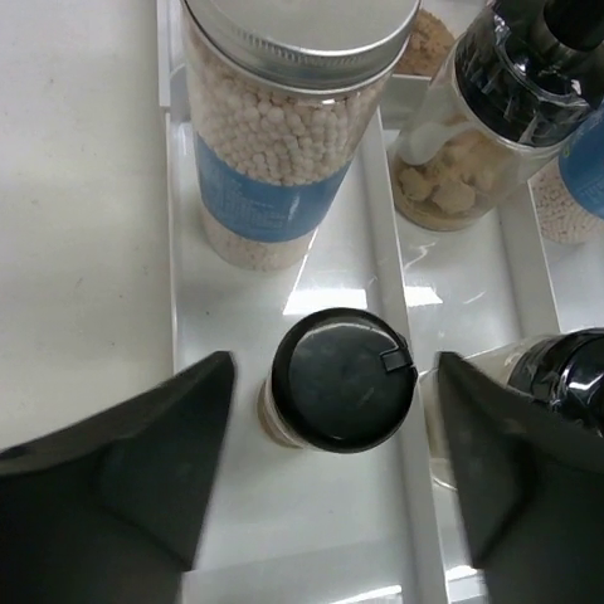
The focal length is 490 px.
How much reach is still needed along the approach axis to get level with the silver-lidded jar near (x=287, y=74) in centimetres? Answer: About 3.1 centimeters
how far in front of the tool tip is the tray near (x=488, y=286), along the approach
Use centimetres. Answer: About 10.3 centimeters
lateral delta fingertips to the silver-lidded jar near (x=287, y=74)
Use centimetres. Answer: Left 1.0 centimeters
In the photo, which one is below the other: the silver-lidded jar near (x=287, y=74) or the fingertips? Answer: The fingertips
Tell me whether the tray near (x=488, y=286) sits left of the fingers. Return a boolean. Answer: False
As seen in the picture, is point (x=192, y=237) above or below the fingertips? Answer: Above
